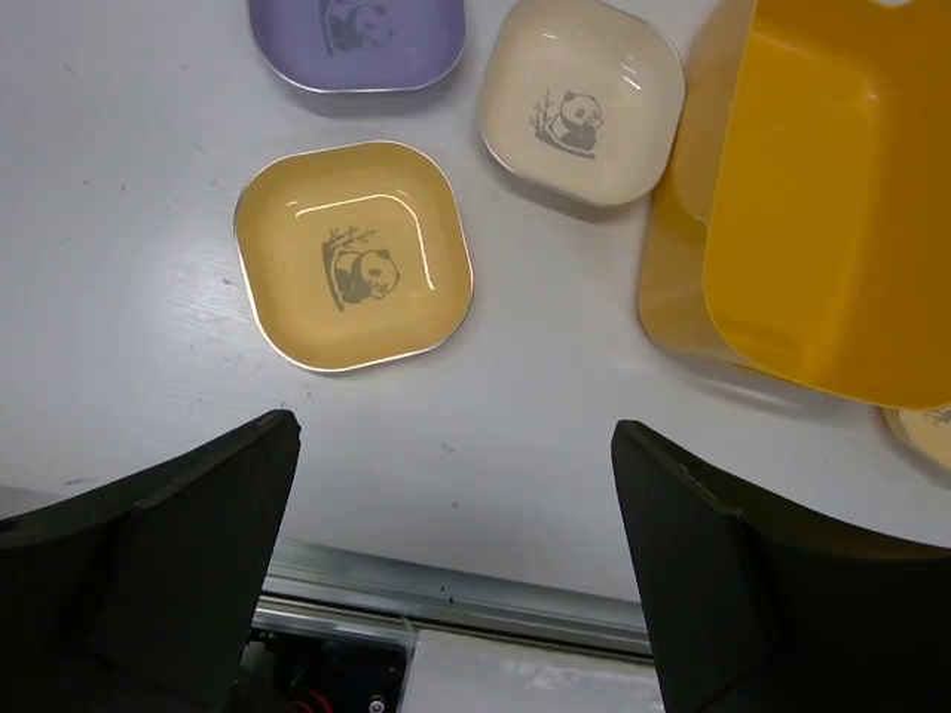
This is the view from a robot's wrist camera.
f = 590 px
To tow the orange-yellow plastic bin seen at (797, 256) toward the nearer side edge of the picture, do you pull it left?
no
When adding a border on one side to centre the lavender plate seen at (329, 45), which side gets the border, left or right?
left
